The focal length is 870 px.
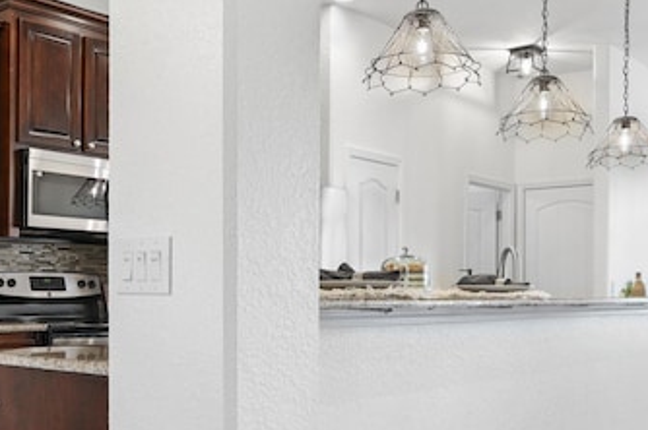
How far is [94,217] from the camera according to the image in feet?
15.1

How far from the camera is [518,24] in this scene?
6.52 meters

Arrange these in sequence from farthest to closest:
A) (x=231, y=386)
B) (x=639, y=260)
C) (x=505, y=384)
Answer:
(x=639, y=260)
(x=505, y=384)
(x=231, y=386)

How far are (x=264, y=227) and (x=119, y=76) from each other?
1.50 feet

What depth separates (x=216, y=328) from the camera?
157 centimetres

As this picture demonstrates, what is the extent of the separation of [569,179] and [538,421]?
16.9 ft

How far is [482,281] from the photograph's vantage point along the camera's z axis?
3831 millimetres

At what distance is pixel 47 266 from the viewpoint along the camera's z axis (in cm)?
477

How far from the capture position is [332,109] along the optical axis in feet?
19.1

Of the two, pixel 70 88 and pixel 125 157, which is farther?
pixel 70 88

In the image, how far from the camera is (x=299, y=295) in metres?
1.74

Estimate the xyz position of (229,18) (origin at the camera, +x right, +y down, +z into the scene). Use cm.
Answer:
(-17, -36, 161)

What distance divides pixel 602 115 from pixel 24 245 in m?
4.63

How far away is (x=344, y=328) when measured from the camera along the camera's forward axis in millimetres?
2282

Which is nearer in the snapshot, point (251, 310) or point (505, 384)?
point (251, 310)

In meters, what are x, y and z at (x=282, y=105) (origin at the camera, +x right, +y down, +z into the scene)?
(-0.08, -0.21, 1.71)

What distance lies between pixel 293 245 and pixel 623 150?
3.56 meters

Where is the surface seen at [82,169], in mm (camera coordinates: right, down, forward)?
(-1264, -239, 4483)

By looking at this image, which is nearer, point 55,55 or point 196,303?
point 196,303

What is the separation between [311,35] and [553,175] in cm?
672

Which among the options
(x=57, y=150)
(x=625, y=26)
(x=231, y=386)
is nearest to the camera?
(x=231, y=386)

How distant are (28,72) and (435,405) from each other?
2.74m

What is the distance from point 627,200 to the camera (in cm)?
747
